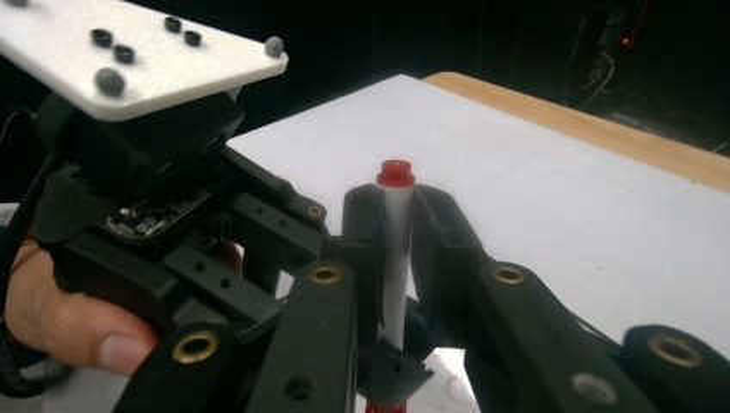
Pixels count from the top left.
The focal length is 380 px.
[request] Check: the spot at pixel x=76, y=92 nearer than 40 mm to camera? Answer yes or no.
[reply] no
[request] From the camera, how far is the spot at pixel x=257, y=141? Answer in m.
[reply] 0.460
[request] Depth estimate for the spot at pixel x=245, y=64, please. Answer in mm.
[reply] 89
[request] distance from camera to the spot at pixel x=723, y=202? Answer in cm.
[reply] 30.6
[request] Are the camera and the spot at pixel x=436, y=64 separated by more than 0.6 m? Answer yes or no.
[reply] yes
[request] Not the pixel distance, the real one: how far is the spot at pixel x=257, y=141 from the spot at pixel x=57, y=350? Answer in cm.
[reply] 39.0
